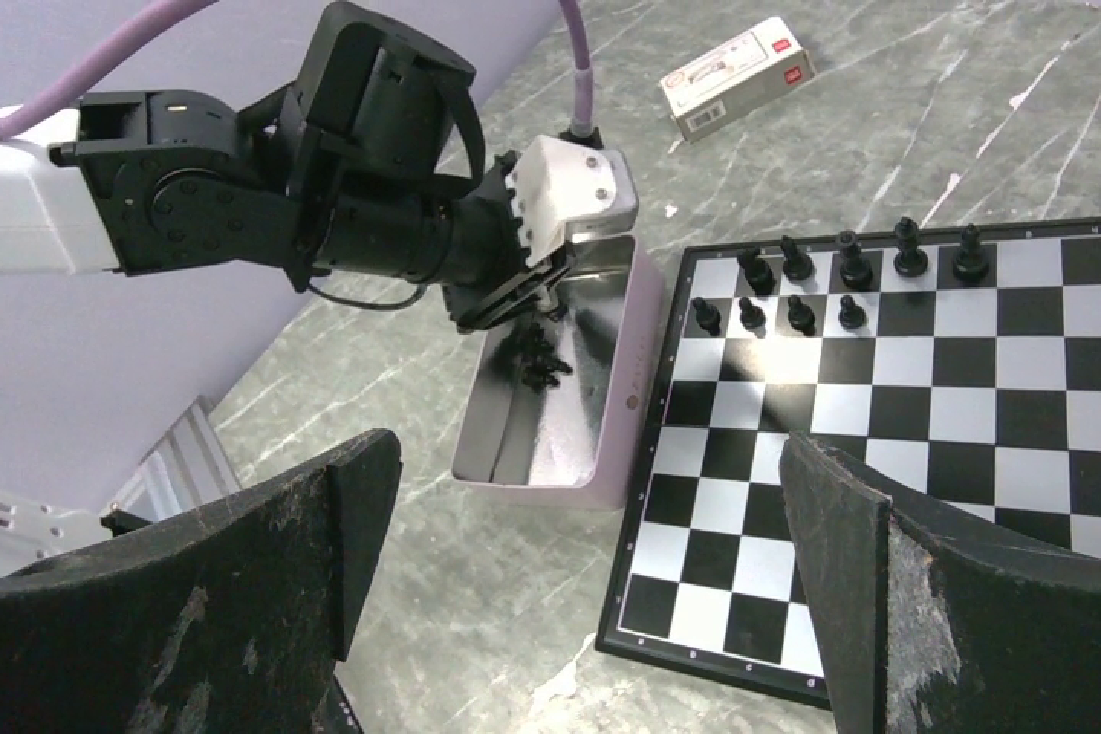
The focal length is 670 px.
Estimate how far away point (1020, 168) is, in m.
0.422
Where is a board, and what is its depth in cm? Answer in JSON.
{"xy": [996, 390], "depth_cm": 35.3}
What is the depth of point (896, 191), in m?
0.455
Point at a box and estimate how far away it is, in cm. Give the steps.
Location: (757, 68)
Edge pixels: (672, 114), (799, 44)
Apparent size = √((799 - 672)² + (114 - 44)²) = 145 px
Real size ≈ 11.1 cm
Depth = focal length · real size / apparent size = 670 · 11.1 / 145 = 51.3 cm
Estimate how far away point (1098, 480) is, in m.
0.314
